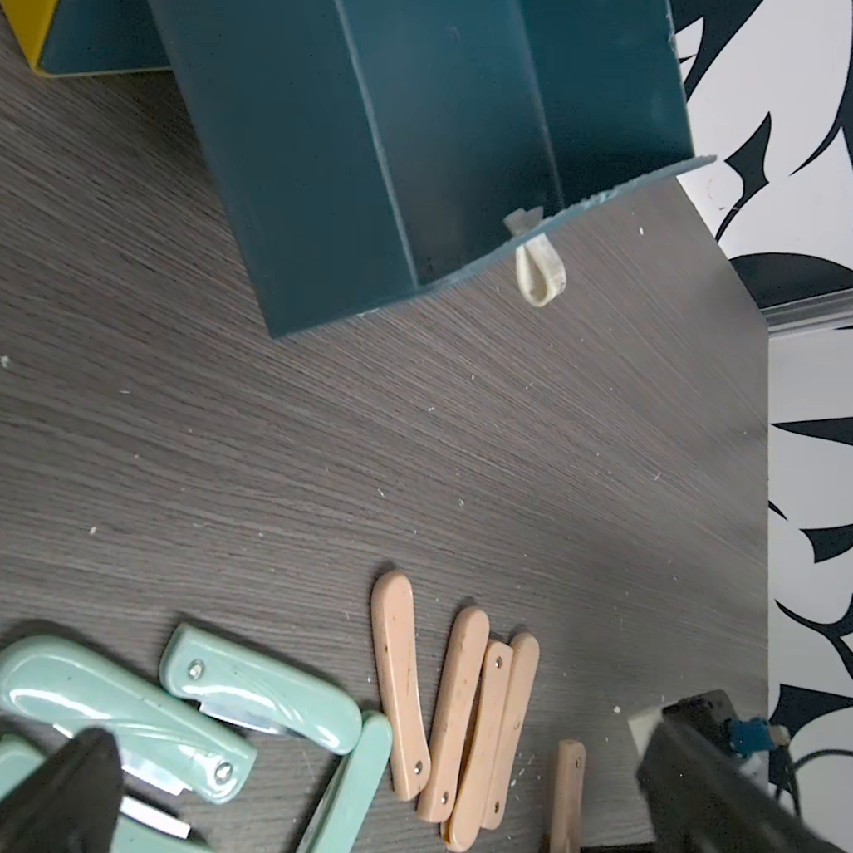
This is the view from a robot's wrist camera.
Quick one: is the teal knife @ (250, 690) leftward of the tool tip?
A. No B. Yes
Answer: B. Yes
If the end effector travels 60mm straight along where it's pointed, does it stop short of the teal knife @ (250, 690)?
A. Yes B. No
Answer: A. Yes
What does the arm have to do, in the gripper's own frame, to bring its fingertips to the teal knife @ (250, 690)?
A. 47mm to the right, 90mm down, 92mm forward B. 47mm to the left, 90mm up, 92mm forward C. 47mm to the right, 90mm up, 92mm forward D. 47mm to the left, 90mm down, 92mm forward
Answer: D. 47mm to the left, 90mm down, 92mm forward
